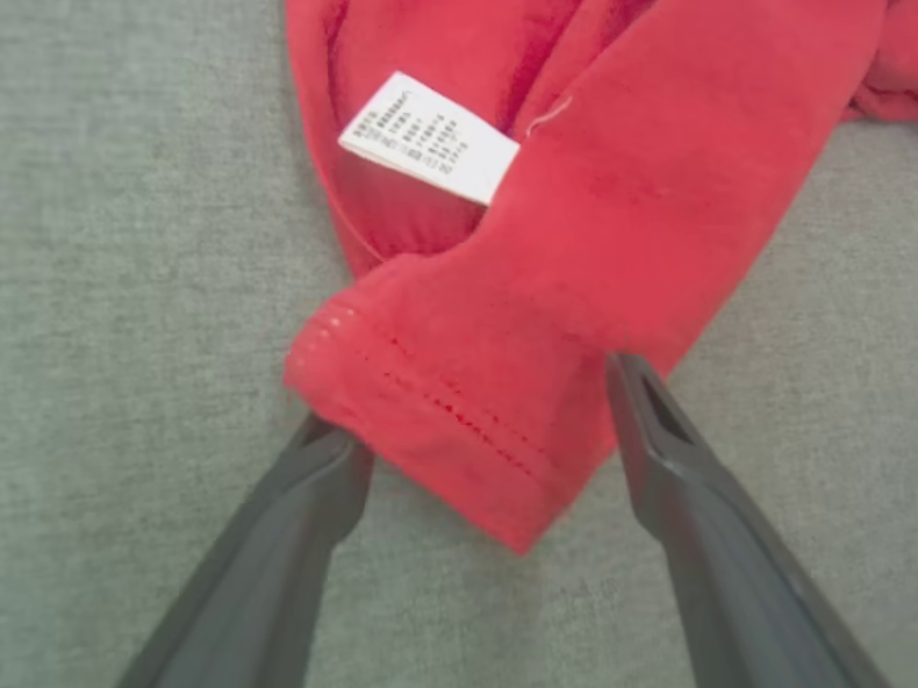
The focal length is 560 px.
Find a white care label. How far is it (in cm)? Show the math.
Location: (429, 137)
Endpoints: (365, 106), (502, 179)
Size in the image = √((502 − 365)² + (179 − 106)²) = 155 px
True size ≈ 3.4 cm
Depth = focal length × true size ÷ size in the image = 560 × 3.4 ÷ 155 = 12.3 cm
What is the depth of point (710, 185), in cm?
13.6
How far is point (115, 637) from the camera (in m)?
0.093
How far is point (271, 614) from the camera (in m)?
0.062
